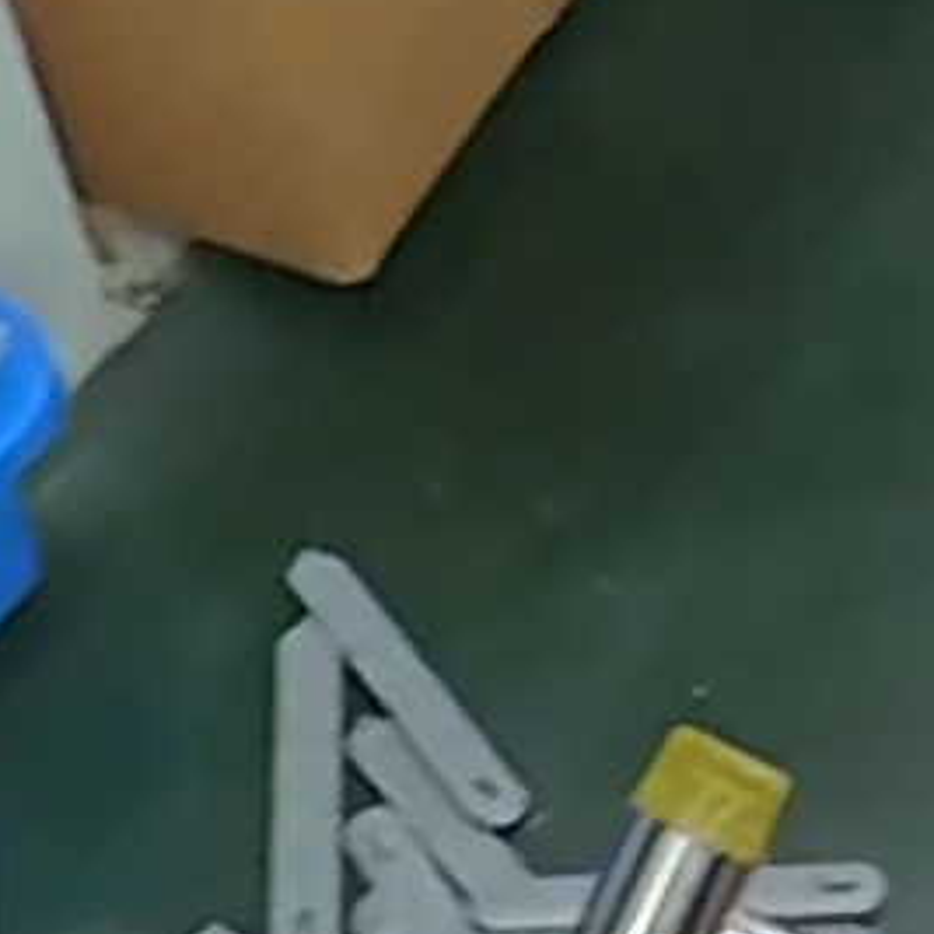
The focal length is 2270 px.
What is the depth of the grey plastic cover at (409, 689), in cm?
56.0
